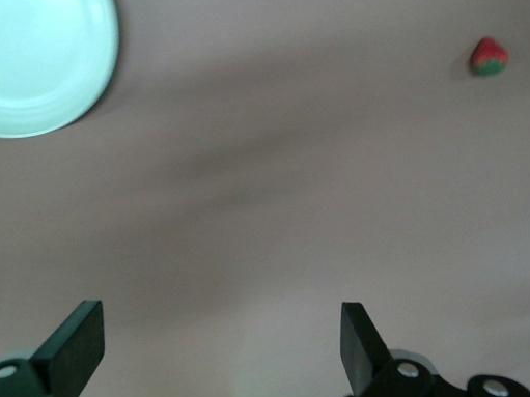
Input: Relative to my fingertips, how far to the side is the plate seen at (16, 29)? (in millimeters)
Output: left: 193 millimeters
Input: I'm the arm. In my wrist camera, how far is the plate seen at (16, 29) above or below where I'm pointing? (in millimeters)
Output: up: 158 millimeters
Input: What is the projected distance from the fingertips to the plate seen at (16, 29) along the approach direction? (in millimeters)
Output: 197 millimeters
